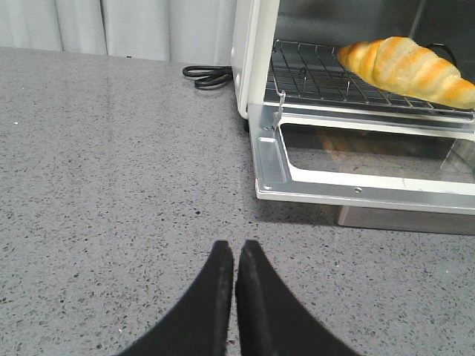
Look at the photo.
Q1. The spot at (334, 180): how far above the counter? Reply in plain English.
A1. Its height is 36 millimeters.

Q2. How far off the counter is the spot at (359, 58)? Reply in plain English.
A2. Its height is 101 millimeters.

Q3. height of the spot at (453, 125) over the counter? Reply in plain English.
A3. It's 42 millimeters up.

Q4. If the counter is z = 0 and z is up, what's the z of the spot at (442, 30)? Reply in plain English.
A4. It's 119 millimeters up.

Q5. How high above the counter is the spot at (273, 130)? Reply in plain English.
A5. Its height is 40 millimeters.

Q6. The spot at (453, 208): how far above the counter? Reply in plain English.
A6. Its height is 35 millimeters.

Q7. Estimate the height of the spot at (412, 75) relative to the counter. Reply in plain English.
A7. Its height is 102 millimeters.

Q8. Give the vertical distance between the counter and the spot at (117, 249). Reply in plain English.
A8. It's 0 millimeters up.

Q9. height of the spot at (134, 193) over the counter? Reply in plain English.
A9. It's 0 millimeters up.

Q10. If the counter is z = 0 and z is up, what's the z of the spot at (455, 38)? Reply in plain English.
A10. It's 115 millimeters up.

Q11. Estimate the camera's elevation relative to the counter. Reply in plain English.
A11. The camera is at 202 millimeters.

